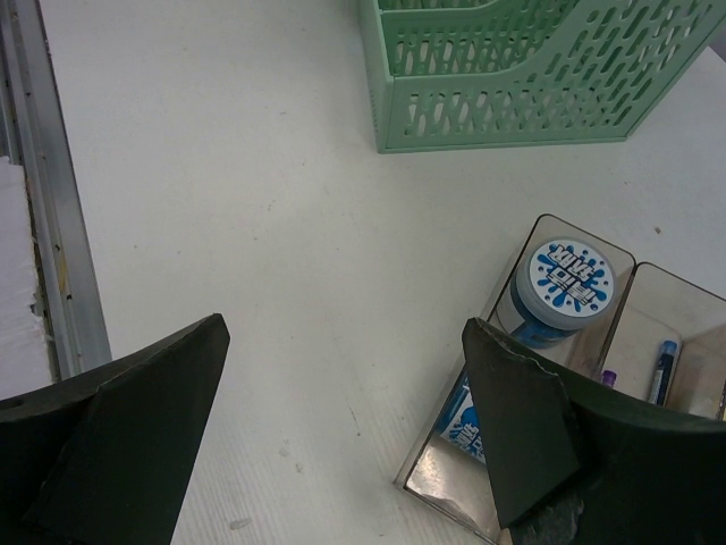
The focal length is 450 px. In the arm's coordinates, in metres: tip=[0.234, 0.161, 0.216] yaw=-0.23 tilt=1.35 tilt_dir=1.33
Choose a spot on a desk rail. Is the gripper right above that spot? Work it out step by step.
Desk rail: at (45, 227)
Where the gripper would land: (337, 421)
Gap right in the picture ≈ -0.264 m
Gap up in the picture ≈ 0.160 m
Picture right, in the arm's axes = (cos(yaw), sin(yaw)) = (cos(-0.23), sin(-0.23)) = (0.974, -0.228)
Picture up, in the arm's axes = (-sin(yaw), cos(yaw)) = (0.228, 0.974)
Move = gap right × picture right + gap up × picture up = -0.264 × (0.974, -0.228) + 0.160 × (0.228, 0.974) = (-0.221, 0.216) m
Target = tip + move = (0.234, 0.161) + (-0.221, 0.216) = (0.013, 0.377) m
Length of the move = √((-0.221)² + 0.216²) = 0.309 m
Lined up (within 0.02 m)? 0.309 ≥ 0.02, so no
